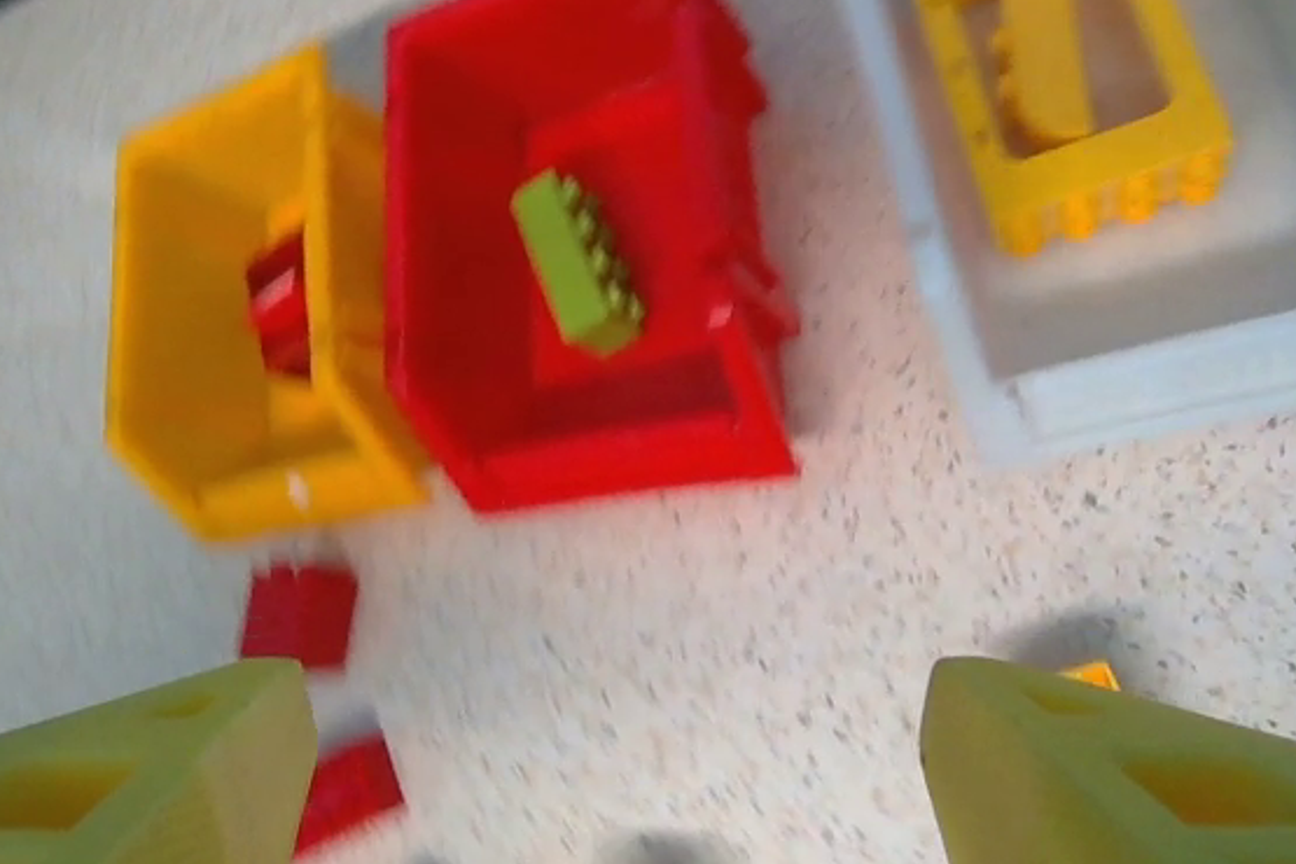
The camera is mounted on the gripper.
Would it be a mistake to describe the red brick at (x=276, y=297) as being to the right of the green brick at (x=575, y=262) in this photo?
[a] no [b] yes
b
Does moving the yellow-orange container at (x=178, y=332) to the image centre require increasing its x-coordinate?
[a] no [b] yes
b
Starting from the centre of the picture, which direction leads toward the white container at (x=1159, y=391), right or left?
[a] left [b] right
b
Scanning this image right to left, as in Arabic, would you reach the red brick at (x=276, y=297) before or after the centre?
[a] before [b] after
b
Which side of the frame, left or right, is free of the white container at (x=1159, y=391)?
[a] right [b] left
b
